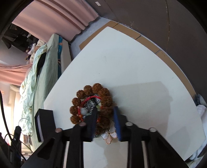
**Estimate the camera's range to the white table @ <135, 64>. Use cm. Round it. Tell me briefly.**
About 12 cm from the camera.

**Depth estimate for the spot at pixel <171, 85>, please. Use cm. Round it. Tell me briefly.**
Somewhere near 8 cm.

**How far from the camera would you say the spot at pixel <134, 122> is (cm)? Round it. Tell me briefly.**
About 10 cm.

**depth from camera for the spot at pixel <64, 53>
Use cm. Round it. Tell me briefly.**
Approximately 85 cm.

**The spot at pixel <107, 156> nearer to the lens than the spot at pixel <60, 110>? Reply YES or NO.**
YES.

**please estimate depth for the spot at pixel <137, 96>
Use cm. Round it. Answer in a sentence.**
Its depth is about 11 cm.

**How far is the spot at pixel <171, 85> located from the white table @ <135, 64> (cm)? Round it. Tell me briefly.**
Estimated: 7 cm.

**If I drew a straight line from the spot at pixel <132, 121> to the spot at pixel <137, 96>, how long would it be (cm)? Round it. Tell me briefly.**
Approximately 4 cm.

